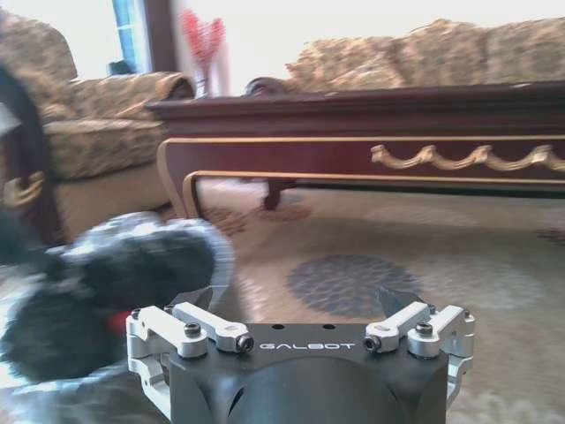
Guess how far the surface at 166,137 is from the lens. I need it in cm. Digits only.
97.6
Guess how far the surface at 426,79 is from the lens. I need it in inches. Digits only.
88.0
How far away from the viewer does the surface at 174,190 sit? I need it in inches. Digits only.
40.4
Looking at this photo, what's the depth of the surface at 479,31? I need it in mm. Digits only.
2155
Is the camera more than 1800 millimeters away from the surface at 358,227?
no
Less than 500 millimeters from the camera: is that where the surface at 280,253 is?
no
